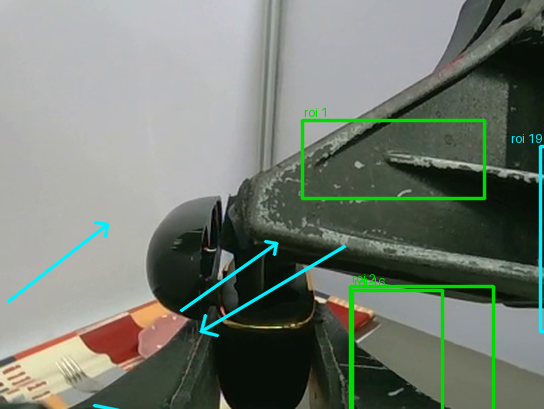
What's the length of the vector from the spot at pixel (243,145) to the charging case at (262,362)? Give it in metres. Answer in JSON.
{"result_m": 0.92}
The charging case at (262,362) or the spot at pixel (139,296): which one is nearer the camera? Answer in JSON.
{"result": "charging case at (262,362)"}
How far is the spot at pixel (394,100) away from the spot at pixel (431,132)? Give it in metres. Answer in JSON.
{"result_m": 0.01}
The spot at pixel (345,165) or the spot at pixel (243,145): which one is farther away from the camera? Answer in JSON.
{"result": "spot at pixel (243,145)"}
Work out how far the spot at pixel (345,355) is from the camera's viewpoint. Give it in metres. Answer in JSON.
{"result_m": 0.10}
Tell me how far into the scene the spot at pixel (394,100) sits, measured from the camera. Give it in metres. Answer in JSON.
{"result_m": 0.12}
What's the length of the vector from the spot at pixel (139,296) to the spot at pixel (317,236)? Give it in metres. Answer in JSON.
{"result_m": 0.83}
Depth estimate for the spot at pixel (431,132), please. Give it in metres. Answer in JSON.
{"result_m": 0.12}
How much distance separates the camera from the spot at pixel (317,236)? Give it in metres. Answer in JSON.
{"result_m": 0.11}
